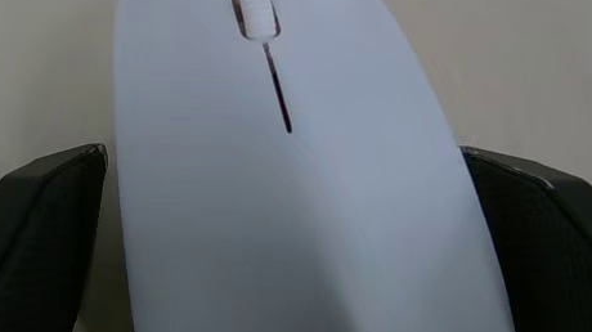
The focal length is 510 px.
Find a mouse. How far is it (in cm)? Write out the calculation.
Position in the image: (283, 191)
Endpoints: (122, 210), (470, 181)
Apparent size = √((470 − 122)² + (210 − 181)²) = 349 px
Physical size ≈ 5.4 cm
Depth = focal length × physical size / apparent size = 510 × 5.4 / 349 = 7.9 cm
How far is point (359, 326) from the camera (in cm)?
6.4
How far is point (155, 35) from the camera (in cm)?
9.1
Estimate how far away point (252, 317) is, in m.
0.068
